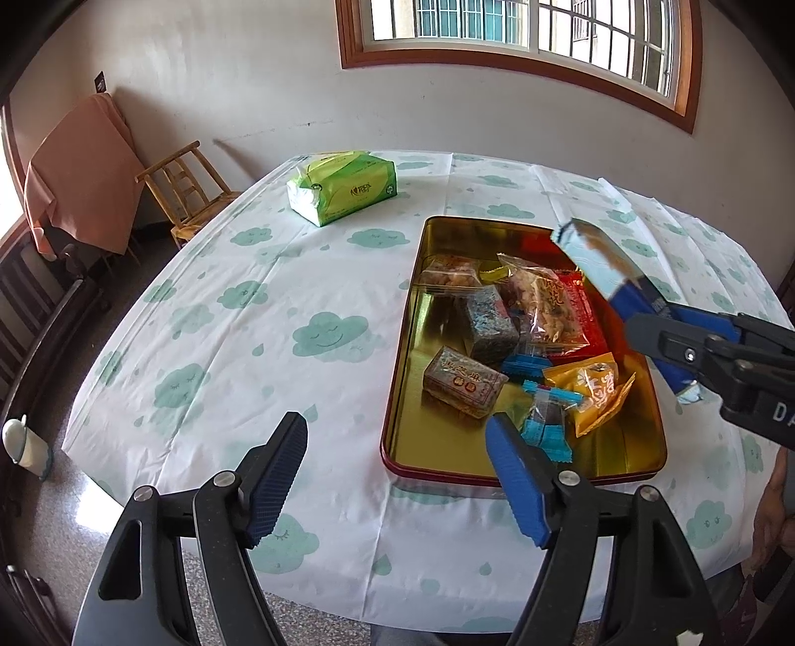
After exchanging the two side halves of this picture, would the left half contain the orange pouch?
yes
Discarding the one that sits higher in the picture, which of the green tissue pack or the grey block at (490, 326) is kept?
the grey block
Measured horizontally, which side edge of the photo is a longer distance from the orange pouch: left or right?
left
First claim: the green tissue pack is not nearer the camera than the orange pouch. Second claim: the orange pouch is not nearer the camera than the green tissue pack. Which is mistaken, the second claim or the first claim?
the second claim
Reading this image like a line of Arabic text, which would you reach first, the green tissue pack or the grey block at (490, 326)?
the grey block
